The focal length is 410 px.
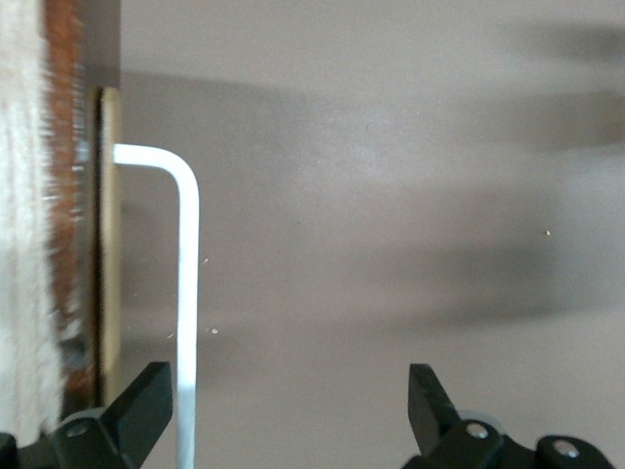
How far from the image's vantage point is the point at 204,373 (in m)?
0.308

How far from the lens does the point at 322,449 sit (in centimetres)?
33.5

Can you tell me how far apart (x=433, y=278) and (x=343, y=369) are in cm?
11.0

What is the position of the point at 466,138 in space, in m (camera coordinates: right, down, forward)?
(0.132, -0.083, 0.346)

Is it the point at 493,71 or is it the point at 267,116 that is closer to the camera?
the point at 267,116

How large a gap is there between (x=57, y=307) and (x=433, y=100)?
1.004ft

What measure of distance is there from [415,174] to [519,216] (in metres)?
0.111

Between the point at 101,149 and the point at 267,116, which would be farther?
the point at 267,116

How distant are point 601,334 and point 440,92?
0.290 metres

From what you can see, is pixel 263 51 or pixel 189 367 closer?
pixel 189 367

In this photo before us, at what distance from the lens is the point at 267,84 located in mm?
305

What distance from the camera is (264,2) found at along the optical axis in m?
0.300

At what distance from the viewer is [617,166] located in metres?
0.385

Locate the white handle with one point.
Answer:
(186, 296)

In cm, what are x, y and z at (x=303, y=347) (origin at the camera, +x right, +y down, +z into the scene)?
(-0.7, 9.1, 32.5)

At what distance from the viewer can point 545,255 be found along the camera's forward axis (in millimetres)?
373

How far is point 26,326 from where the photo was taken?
137 millimetres

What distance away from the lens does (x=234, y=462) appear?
31.8cm
